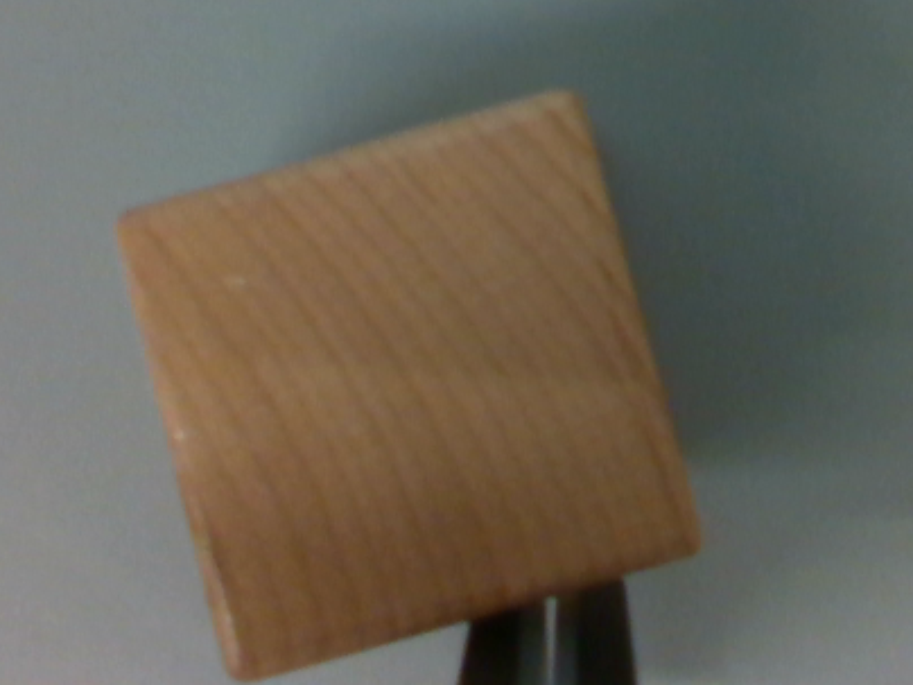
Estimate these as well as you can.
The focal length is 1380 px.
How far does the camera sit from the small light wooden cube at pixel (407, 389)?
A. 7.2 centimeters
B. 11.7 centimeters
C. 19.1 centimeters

B

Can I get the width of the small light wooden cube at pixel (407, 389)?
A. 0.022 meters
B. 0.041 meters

B

